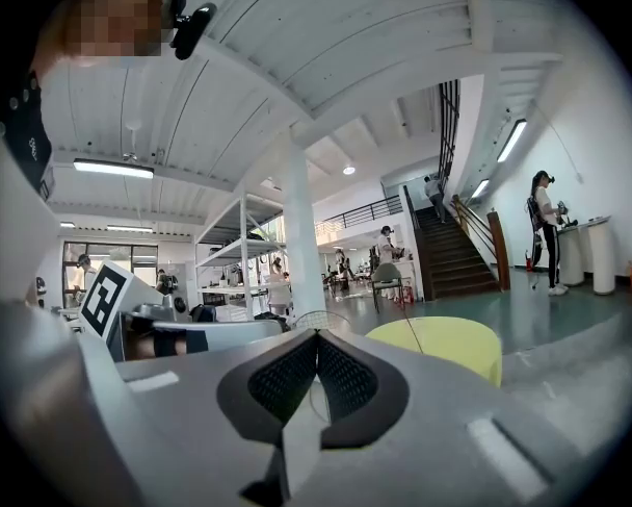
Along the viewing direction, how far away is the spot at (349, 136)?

about 549.6 centimeters

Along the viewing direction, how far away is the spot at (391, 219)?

about 611.7 centimeters

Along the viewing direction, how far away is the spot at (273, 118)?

about 144.9 centimeters

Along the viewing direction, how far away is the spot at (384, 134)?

about 537.4 centimeters

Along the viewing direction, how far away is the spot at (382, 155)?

about 619.5 centimeters

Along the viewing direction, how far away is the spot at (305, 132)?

about 151.0 centimeters

